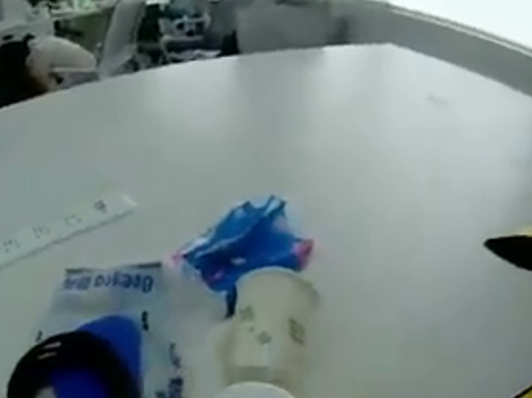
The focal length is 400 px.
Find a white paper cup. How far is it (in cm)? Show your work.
Position in the image: (277, 298)
Endpoints: (234, 321), (306, 333)
Apparent span = √((306 - 234)² + (333 - 321)²) = 73 px
True span ≈ 5.9 cm
Depth = focal length × true span / apparent span = 400 × 5.9 / 73 = 32.3 cm
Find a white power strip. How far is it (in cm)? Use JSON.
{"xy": [88, 217], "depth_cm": 46.7}
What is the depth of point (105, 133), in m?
0.654
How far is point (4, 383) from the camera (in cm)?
27.6
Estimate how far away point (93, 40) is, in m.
2.636
